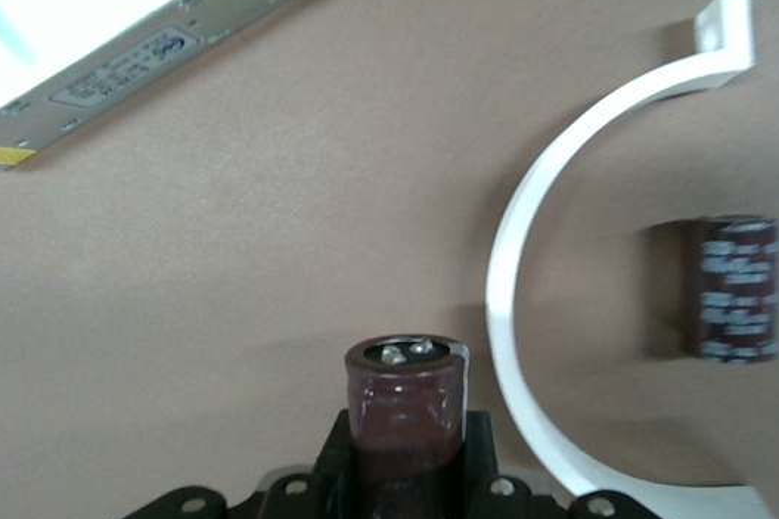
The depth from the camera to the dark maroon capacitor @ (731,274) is 17.8 centimeters.
